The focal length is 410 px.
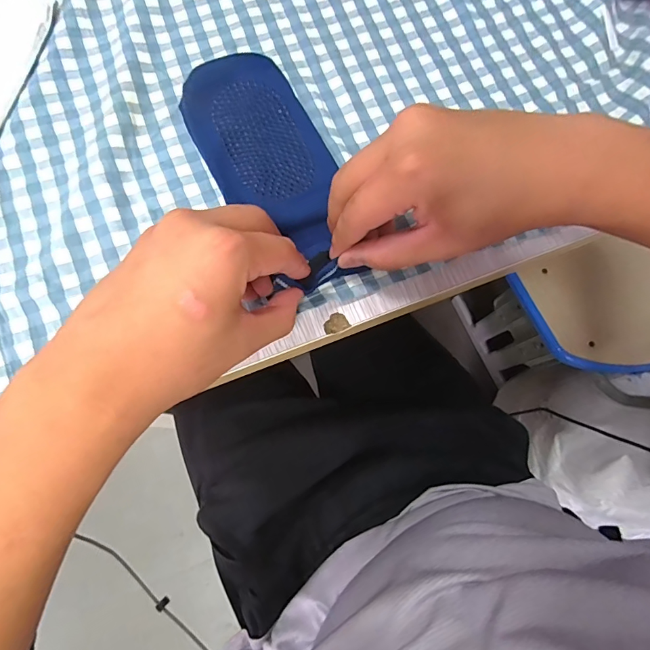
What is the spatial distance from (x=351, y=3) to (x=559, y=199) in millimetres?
266

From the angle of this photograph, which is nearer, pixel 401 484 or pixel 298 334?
pixel 298 334

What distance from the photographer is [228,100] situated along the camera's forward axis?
312 millimetres

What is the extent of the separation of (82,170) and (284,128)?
0.149 metres

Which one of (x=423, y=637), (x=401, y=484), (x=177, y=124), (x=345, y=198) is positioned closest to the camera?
(x=345, y=198)

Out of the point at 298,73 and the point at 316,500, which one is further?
the point at 316,500

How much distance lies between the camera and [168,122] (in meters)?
0.316

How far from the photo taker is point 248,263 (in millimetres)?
194

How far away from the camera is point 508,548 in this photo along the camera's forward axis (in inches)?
12.00

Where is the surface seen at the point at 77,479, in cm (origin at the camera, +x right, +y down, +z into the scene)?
(-10.3, 6.5, 17.1)

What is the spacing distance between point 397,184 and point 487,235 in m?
0.059

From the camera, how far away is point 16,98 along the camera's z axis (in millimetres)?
312

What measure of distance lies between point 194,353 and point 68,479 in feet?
0.233

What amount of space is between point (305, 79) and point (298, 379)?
36.6 cm

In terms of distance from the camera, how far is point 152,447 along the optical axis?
94.7cm

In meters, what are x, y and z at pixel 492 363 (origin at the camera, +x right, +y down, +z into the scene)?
(0.399, 0.093, 0.977)

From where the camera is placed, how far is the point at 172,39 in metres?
0.335

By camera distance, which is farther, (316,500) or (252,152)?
(316,500)

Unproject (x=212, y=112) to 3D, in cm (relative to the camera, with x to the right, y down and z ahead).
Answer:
(-8.5, -15.9, 30.8)

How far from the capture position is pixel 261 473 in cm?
44.8

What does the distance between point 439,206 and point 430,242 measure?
1.14 inches

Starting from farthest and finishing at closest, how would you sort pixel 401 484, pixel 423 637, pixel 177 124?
1. pixel 401 484
2. pixel 177 124
3. pixel 423 637

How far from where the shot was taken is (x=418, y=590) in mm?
293
